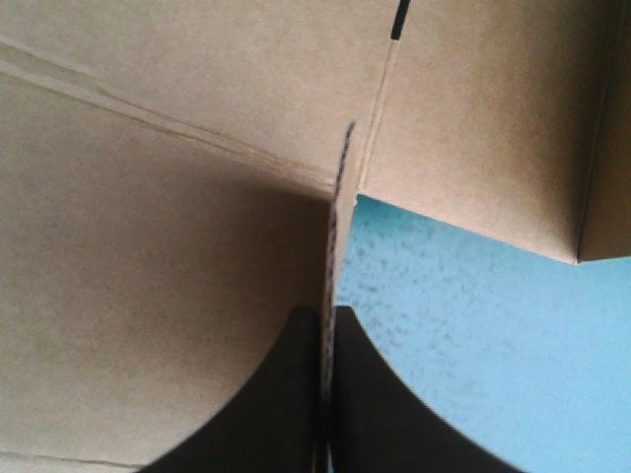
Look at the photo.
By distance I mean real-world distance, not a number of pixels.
distance from pixel [451, 432] to pixel [381, 407] is roughly 1.1cm
Seen from the camera, of pixel [343, 413] and pixel [321, 328] the further one is pixel [321, 328].
Comparing pixel [311, 392] and pixel [451, 432], the smaller distance from the camera belongs to pixel [451, 432].
Pixel [316, 318] lies at a distance from pixel [343, 413] of about 3.4cm.
From the viewpoint, pixel [316, 318] is farther than pixel [381, 407] by approximately 3.4cm.
